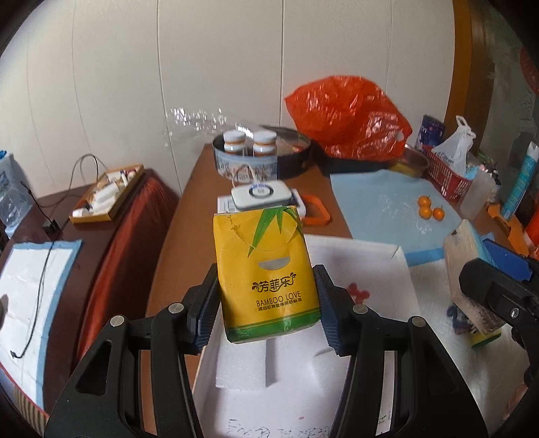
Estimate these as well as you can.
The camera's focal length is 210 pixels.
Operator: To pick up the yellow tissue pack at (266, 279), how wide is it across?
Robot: 1.9 in, roughly.
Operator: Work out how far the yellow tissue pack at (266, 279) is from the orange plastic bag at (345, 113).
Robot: About 17.9 in.
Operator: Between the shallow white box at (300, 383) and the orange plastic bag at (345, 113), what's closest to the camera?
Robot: The shallow white box.
